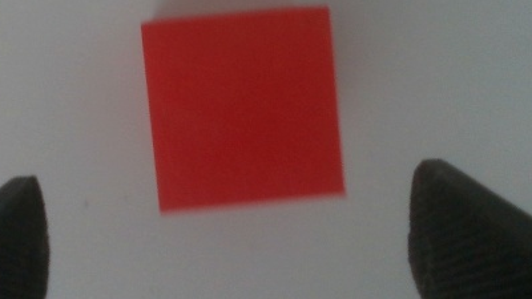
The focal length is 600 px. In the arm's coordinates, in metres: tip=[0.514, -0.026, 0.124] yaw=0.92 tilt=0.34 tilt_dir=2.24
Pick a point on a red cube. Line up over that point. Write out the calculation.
Red cube: pixel (238, 65)
Where the gripper would land: (217, 174)
Gap right in the image ≈ 0.007 m
Gap up in the image ≈ 0.029 m
Image right, in the arm's axes = (cos(yaw), sin(yaw)) = (cos(0.92), sin(0.92)) = (0.606, 0.796)
Image up, in the arm's axes = (-sin(yaw), cos(yaw)) = (-0.796, 0.606)
Move = gap right · image right + gap up · image up = 0.007 · (0.606, 0.796) + 0.029 · (-0.796, 0.606) = (-0.019, 0.023) m
New position = tip + move = (0.514, -0.026) + (-0.019, 0.023) = (0.495, -0.003) m
Length of the move = √((-0.019)² + 0.023²) = 0.030 m
Lined up before moving (within 0.02 m)? 0.030 ≥ 0.02, so no
